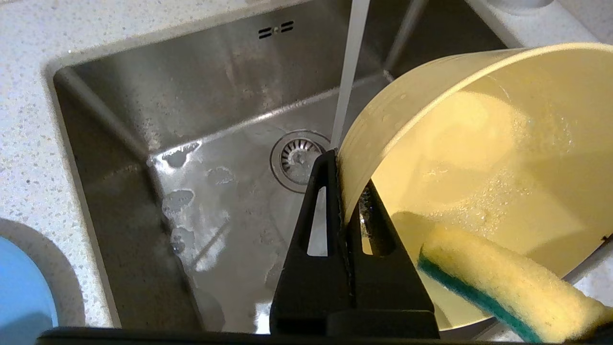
d(the surface at (164, 62), the surface at (270, 228)): 26.8 cm
d(the surface at (81, 161), the surface at (174, 134)): 20.1 cm
d(the surface at (264, 167), the surface at (247, 267)): 16.0 cm
camera range to the surface at (247, 267): 45.6 cm
